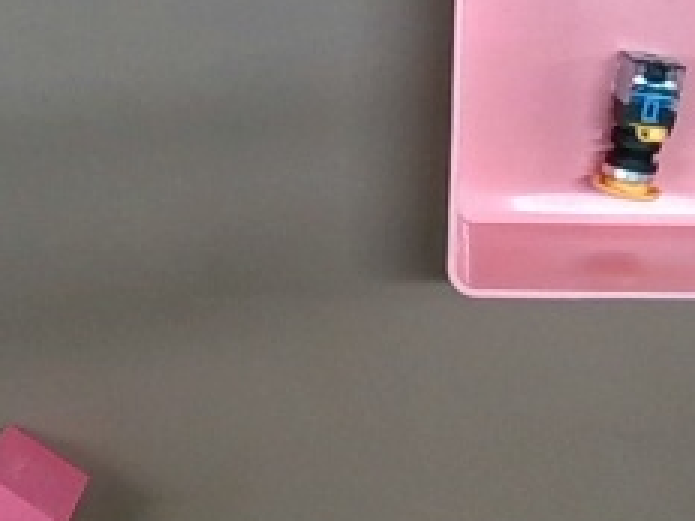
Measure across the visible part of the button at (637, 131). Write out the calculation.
Real size ≈ 7.7 cm
Edge pixels: (625, 193), (653, 55)
Size in pixels = √((653 − 625)² + (193 − 55)²) = 141 px
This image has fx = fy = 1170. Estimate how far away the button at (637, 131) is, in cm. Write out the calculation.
Depth = focal length × real size ÷ size in pixels = 1170 × 7.7 ÷ 141 = 63.9 cm
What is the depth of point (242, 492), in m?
0.71
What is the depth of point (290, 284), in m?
0.68
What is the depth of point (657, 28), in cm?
64.6
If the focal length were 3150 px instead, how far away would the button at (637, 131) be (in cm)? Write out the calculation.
Depth = focal length × real size ÷ size in pixels = 3150 × 7.7 ÷ 141 = 172.0 cm
